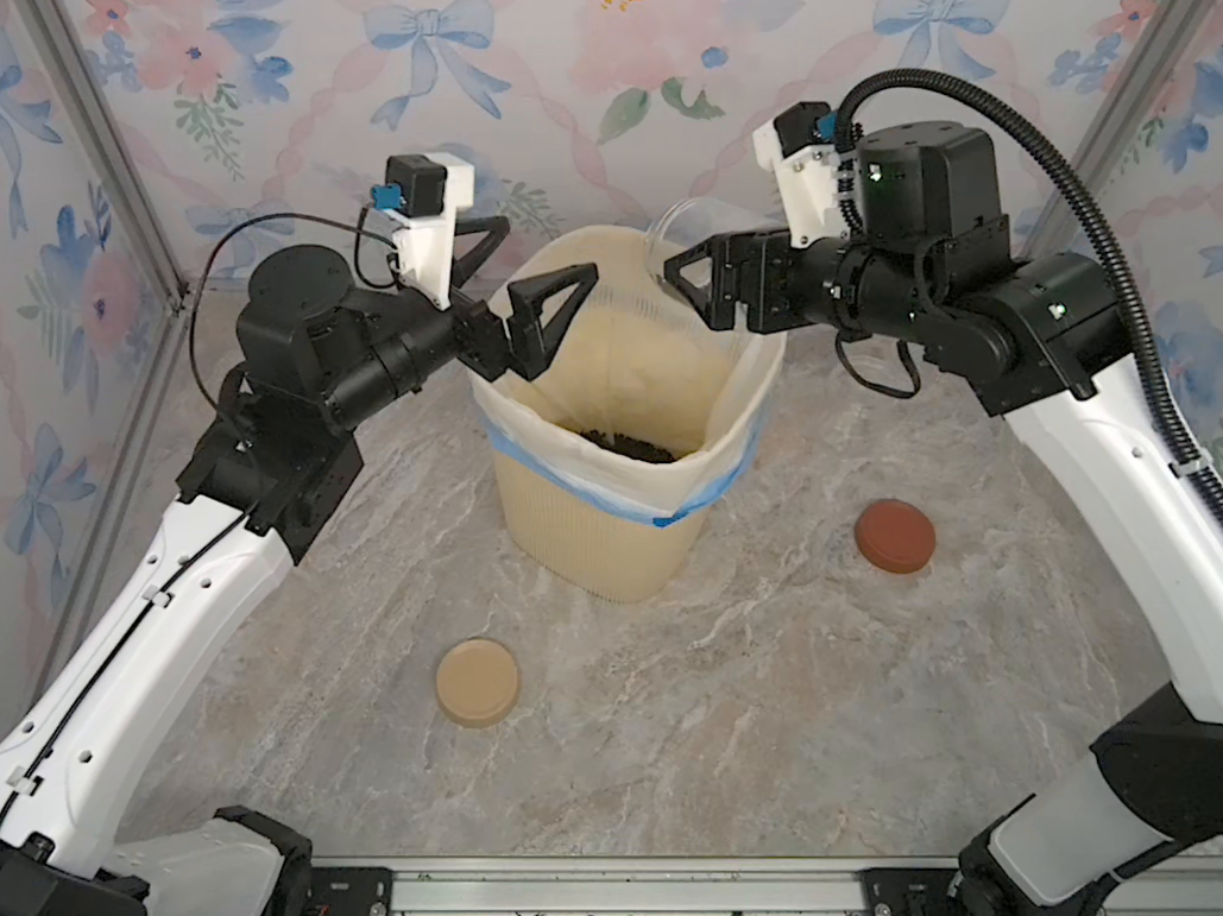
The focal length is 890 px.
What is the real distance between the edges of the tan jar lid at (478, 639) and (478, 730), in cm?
8.5
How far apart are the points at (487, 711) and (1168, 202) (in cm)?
91.7
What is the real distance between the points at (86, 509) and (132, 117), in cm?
47.3
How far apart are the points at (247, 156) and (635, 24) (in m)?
0.50
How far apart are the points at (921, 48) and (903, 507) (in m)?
0.52
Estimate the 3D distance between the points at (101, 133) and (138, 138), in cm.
5.2
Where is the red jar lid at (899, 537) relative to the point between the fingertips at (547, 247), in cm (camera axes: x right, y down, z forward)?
38.8, 26.9, 34.1
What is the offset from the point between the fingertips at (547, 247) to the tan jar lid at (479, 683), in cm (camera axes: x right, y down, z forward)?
-6.6, 39.4, 23.7
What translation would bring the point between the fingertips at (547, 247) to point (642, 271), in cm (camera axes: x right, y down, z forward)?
7.6, 0.9, 6.8
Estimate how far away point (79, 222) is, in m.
1.05
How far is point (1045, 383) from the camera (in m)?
0.44
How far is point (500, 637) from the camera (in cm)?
91.9
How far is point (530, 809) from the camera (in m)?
0.81
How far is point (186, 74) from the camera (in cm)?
102.1
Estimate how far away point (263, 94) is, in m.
1.04
